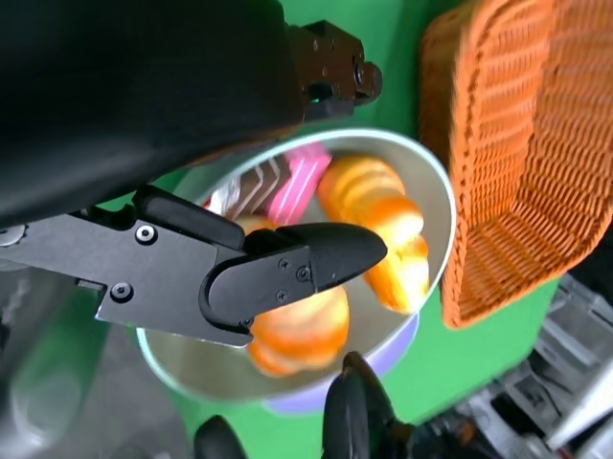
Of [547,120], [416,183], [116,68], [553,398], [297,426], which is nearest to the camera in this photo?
[116,68]

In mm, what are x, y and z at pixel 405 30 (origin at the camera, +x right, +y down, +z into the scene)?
(64, -140, 259)

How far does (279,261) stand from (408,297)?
0.449 ft

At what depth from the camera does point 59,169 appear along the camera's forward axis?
0.063 meters

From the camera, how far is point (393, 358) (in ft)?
1.552

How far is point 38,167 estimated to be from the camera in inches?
2.39

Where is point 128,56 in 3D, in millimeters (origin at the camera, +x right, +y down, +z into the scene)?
(-33, -31, 67)

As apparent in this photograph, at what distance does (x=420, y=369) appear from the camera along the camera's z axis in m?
0.576

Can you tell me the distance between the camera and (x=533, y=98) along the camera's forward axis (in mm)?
334

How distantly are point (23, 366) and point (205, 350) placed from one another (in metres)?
0.214

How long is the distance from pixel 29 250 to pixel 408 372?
1.846 ft

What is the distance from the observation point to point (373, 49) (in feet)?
0.848

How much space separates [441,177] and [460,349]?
0.457 metres

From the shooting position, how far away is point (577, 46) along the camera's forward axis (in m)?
0.295

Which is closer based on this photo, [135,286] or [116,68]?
[116,68]

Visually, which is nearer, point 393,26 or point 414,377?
point 393,26

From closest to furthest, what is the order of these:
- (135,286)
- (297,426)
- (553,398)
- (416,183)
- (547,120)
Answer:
1. (135,286)
2. (416,183)
3. (547,120)
4. (297,426)
5. (553,398)

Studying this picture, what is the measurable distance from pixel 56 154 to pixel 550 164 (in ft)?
1.336

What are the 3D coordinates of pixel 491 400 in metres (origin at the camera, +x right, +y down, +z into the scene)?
(1.250, 1.187, 2.605)

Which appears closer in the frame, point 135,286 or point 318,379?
point 135,286

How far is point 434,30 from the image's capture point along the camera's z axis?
25.1 centimetres

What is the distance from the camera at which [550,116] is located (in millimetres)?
337
